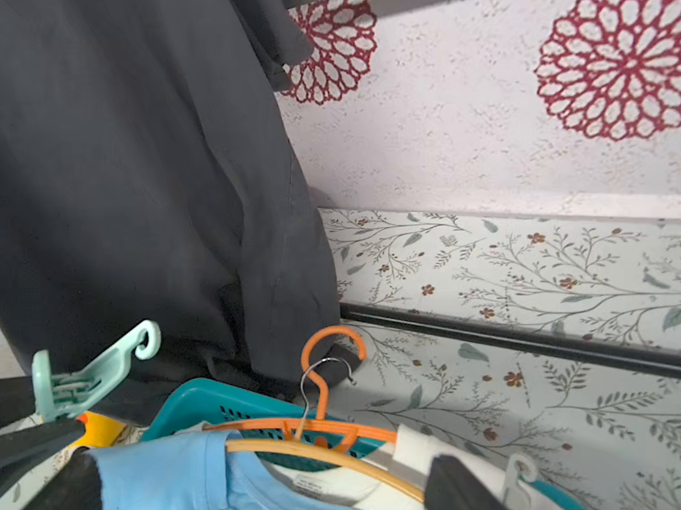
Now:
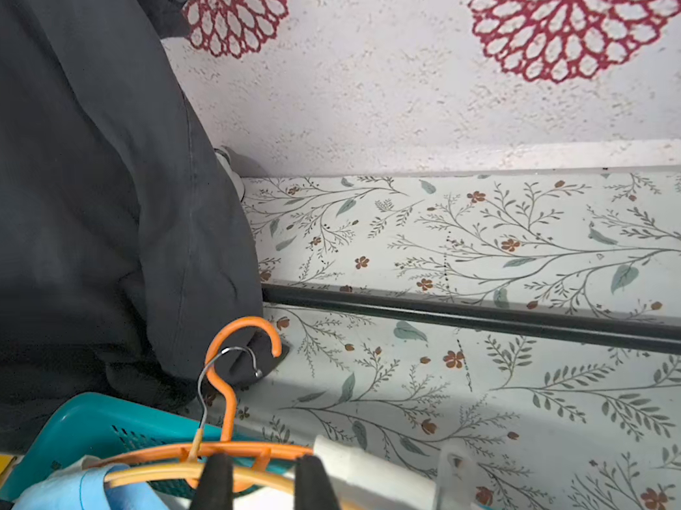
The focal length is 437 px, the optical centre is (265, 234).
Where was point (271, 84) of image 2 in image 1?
[348, 128]
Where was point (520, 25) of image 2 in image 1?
[581, 90]
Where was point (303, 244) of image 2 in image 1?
[373, 270]
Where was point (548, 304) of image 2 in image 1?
[602, 337]
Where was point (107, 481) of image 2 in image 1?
[226, 443]
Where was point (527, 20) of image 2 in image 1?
[588, 86]
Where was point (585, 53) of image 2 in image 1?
[642, 117]
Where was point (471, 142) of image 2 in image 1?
[532, 188]
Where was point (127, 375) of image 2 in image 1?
[225, 369]
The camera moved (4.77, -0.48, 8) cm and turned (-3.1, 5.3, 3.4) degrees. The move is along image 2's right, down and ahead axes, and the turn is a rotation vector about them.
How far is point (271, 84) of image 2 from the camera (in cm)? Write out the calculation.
Same point in image 1: (348, 128)
Lens distortion: small, but non-square pixels can throw off triangulation
Estimated depth: about 59.1 cm
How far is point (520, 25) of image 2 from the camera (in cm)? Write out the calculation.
Same point in image 1: (581, 90)
Lens distortion: small, but non-square pixels can throw off triangulation
Estimated depth: about 43.1 cm
